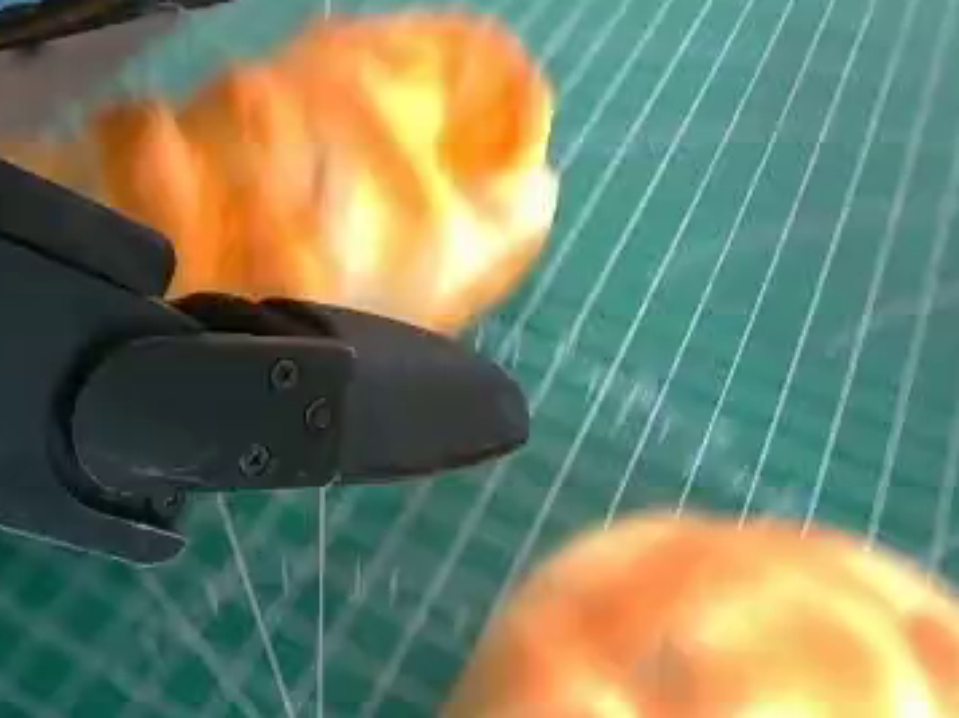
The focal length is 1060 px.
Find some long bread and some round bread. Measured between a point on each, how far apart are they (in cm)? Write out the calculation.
Long bread: pixel (358, 160), depth ≈ 17.0 cm
Round bread: pixel (774, 703), depth ≈ 9.7 cm
Offset in the image plane ≈ 6.7 cm
Depth offset = 17.0 − 9.7 = 7.3 cm
Distance = √(offset in the image plane² + depth offset²) = √(6.7² + 7.3²) = 9.9 cm
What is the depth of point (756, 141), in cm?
23.2
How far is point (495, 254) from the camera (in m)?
0.179
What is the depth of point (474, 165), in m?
0.177
